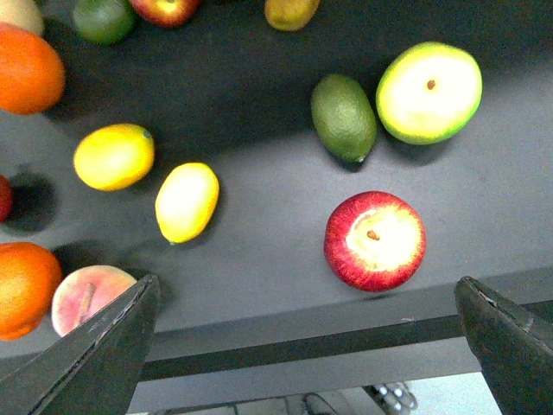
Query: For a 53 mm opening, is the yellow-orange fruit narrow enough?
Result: No
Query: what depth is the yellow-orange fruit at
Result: 349 mm
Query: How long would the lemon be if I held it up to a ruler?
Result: 83 mm
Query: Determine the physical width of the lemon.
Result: 57 mm
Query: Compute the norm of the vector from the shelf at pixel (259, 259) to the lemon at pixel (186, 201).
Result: 93 mm
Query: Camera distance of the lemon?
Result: 327 mm
